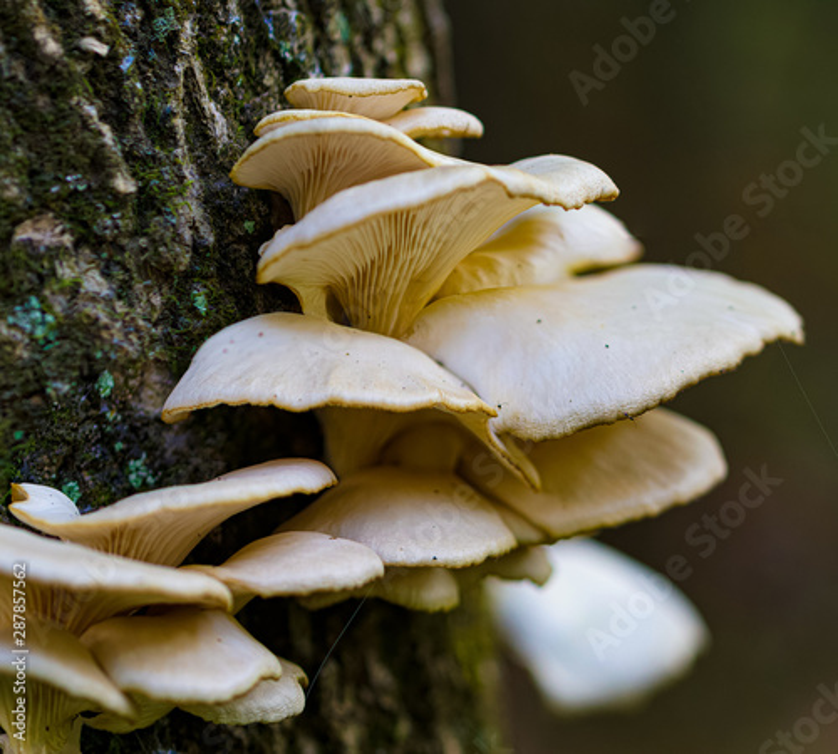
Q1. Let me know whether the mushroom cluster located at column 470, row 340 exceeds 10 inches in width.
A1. No

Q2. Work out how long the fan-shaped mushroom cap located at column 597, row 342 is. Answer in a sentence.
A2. I'd put the fan-shaped mushroom cap located at column 597, row 342 at 3.7 inches.

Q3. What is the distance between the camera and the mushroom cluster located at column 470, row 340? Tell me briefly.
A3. About 10.8 inches from the camera.

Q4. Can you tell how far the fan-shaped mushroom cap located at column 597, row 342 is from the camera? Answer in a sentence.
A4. It's roughly 10.8 inches from the lens.

